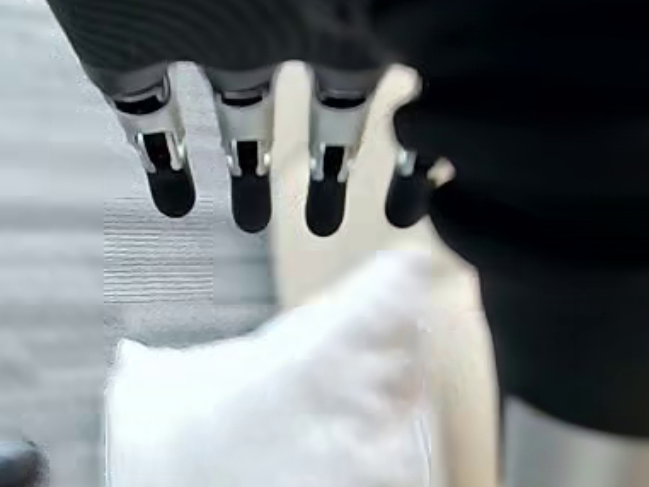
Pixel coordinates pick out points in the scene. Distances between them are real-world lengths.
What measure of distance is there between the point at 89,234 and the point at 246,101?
1.728 feet

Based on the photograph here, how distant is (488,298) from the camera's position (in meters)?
0.06

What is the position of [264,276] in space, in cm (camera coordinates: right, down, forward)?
(-7.6, 4.4, 67.8)

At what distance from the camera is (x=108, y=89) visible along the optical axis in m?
0.12

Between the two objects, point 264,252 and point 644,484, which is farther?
point 264,252

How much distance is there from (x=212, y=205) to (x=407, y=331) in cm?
43.3

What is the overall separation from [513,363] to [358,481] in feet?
0.85

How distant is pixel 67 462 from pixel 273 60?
57.4cm

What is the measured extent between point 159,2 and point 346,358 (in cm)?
25.0

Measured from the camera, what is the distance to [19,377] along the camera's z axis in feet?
1.78

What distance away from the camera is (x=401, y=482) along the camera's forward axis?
287mm

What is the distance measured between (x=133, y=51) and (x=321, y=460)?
26.0 centimetres

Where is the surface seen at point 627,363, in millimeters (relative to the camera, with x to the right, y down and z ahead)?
(30, 12, 51)

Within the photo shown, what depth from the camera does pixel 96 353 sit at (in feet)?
1.89

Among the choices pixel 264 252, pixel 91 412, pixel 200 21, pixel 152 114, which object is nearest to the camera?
pixel 200 21

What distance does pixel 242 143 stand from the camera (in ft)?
0.58

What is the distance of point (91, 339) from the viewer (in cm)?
58.0

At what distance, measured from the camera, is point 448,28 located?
0.06 meters

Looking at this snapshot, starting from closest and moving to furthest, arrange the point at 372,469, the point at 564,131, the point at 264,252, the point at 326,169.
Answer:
1. the point at 564,131
2. the point at 326,169
3. the point at 372,469
4. the point at 264,252

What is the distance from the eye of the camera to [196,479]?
1.206 ft

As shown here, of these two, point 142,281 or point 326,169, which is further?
point 142,281

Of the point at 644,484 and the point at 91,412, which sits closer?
the point at 644,484

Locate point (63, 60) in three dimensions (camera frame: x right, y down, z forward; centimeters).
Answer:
(-30.8, -21.3, 67.1)
